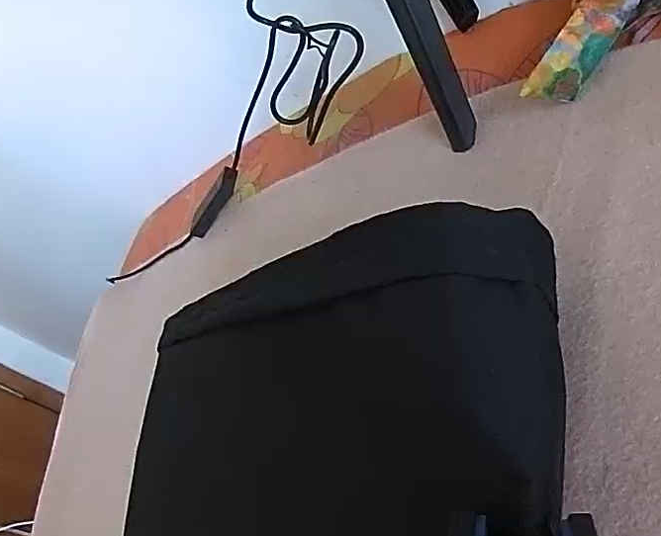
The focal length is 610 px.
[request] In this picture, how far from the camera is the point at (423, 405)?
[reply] Estimated at 14.4 centimeters.
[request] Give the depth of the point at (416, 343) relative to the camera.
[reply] That's 15.5 centimeters.
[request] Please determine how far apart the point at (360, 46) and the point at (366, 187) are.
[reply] Roughly 12.2 centimeters in a straight line.
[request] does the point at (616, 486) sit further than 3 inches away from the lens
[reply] Yes
